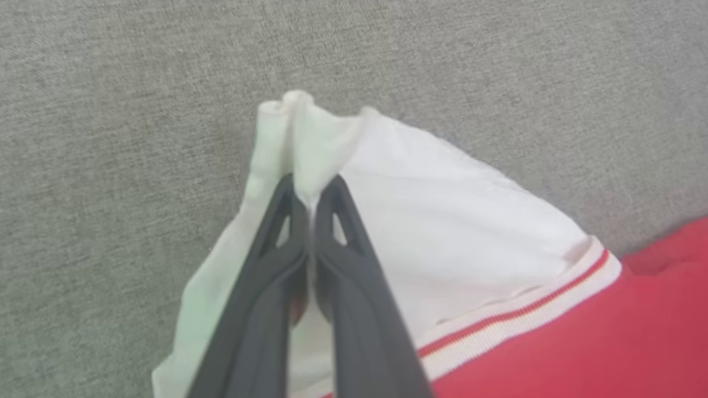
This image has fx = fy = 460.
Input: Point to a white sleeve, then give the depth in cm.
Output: x=443, y=206, 14.7 centimeters
